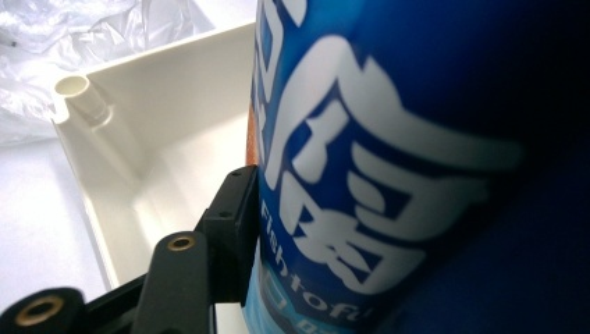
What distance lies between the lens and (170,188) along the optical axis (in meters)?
0.22

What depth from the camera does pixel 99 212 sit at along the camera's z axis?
18.5 cm

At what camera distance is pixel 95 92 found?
171 mm

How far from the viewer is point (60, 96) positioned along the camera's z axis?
0.16 meters

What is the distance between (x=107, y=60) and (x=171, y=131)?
6.3 centimetres

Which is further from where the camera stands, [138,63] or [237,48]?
[237,48]

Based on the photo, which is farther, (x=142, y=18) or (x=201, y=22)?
(x=201, y=22)

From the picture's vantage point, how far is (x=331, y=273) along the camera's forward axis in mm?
63

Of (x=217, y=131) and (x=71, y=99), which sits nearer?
(x=71, y=99)

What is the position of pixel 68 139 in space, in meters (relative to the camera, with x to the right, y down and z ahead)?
(-0.119, -0.014, 0.158)

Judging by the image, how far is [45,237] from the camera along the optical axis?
19.8cm

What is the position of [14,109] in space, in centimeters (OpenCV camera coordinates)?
(-17.9, -3.7, 19.2)

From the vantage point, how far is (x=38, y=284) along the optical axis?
18.2 centimetres

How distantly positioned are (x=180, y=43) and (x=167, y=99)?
0.04 m

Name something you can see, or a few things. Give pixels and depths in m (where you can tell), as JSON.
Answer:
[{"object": "corner post", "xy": [80, 95], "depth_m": 0.162}, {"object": "blue pouch", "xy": [388, 173]}]

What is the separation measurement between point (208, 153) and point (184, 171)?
23mm

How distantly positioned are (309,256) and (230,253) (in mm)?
23

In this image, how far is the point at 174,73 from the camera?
7.78 inches
